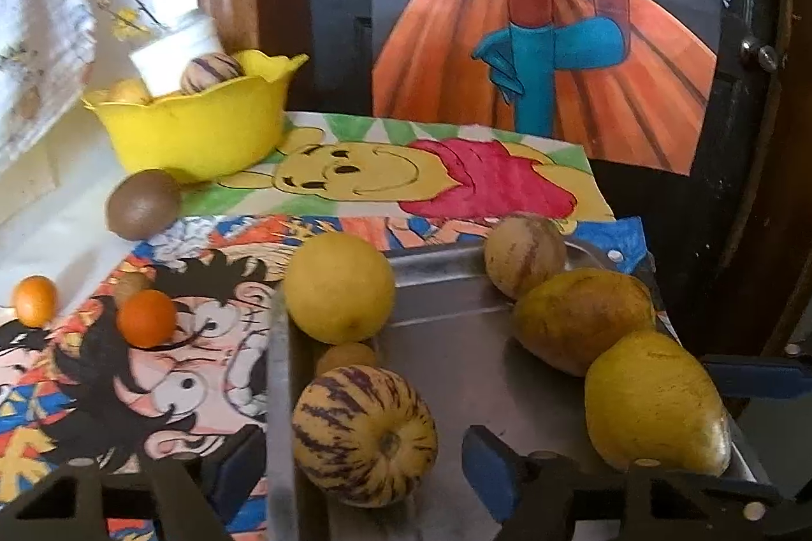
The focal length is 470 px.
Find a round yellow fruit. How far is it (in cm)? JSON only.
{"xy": [340, 283], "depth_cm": 21.8}
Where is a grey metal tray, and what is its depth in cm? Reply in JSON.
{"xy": [446, 338], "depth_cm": 24.2}
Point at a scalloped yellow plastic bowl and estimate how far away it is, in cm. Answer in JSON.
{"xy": [208, 134], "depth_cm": 35.6}
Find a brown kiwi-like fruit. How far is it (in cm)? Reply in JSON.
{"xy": [145, 203], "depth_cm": 31.7}
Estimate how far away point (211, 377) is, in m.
0.227
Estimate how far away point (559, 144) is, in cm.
47.7
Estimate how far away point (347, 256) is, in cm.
22.3
